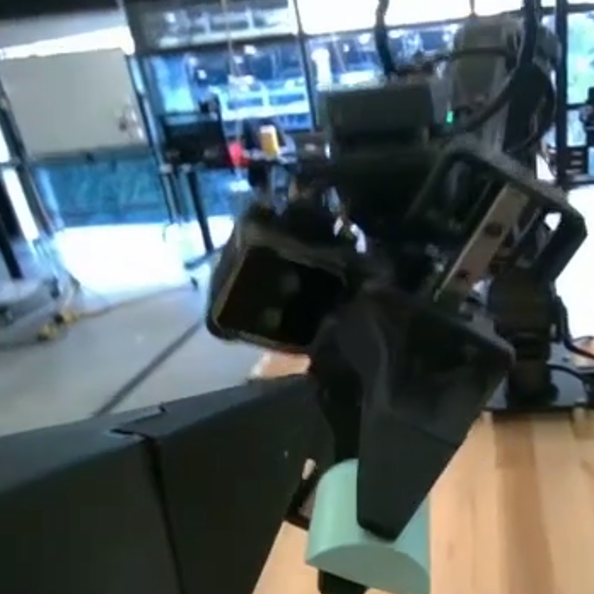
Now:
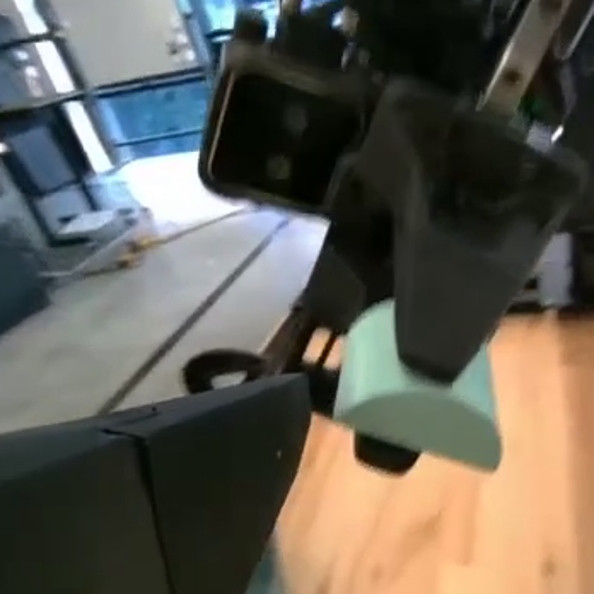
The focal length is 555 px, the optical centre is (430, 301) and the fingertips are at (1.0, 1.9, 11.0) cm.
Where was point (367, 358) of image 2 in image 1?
[333, 511]
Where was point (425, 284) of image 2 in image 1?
[382, 456]
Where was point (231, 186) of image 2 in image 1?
[229, 331]
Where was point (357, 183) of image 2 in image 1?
[336, 346]
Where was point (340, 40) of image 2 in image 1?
[331, 217]
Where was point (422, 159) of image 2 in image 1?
[388, 347]
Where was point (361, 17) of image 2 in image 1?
[349, 205]
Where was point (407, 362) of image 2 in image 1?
[362, 525]
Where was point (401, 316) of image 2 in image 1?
[361, 482]
